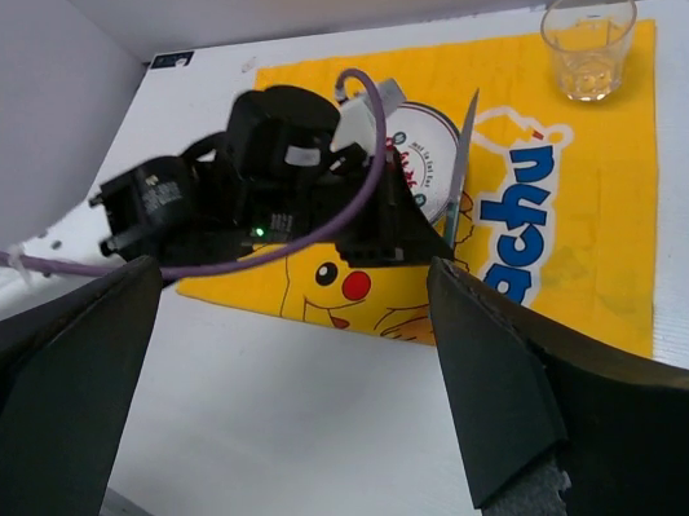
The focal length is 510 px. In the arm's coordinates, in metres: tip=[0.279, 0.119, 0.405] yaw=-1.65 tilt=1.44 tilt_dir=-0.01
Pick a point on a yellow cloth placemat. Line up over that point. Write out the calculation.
Yellow cloth placemat: at (556, 230)
Where the gripper would land: (510, 433)
Gap right in the image ≈ 0.078 m
Gap up in the image ≈ 0.182 m
Image right, in the arm's axes = (cos(yaw), sin(yaw)) = (cos(-1.65), sin(-1.65)) = (-0.079, -0.997)
Image up, in the arm's axes = (-sin(yaw), cos(yaw)) = (0.997, -0.079)
Move = gap right * image right + gap up * image up = 0.078 * (-0.079, -0.997) + 0.182 * (0.997, -0.079) = (0.175, -0.092) m
Target = tip + move = (0.279, 0.119) + (0.175, -0.092) = (0.454, 0.027) m
Distance to move = sqrt(0.175^2 + (-0.092)^2) = 0.198 m
Lined up before the move (within 0.02 m)? 0.198 >= 0.02, so no
